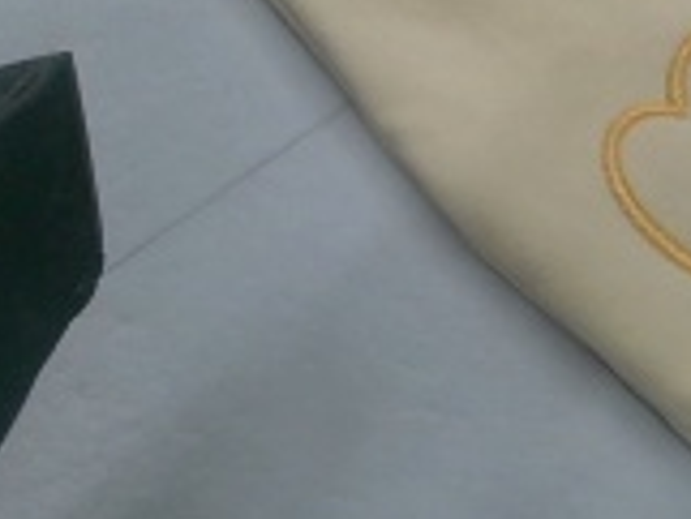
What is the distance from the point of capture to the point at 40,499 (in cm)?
13.5

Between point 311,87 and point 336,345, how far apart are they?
0.160 feet

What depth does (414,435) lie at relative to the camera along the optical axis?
0.14 m

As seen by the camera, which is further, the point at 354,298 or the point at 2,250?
the point at 354,298

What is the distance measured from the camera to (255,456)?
0.458ft

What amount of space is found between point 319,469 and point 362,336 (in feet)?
0.07

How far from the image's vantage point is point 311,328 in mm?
148

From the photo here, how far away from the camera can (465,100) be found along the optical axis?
0.15m

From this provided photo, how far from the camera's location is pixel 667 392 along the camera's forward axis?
14.0 centimetres

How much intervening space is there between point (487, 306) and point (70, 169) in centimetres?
7.7

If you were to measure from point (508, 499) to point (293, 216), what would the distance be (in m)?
0.06

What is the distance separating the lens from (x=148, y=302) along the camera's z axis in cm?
14.8

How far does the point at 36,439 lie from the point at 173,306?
2.7cm

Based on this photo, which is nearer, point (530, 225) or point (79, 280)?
point (79, 280)

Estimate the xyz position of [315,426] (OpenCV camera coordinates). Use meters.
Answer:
(-0.004, 0.025, 0.142)

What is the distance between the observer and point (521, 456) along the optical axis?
0.466 ft

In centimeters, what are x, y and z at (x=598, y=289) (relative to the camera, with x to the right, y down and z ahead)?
(3.9, 0.5, 14.2)

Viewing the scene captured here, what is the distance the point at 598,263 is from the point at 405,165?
0.04 metres

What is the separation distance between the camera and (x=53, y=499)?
5.32 inches

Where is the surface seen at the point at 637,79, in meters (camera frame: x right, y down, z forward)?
(0.050, -0.031, 0.153)
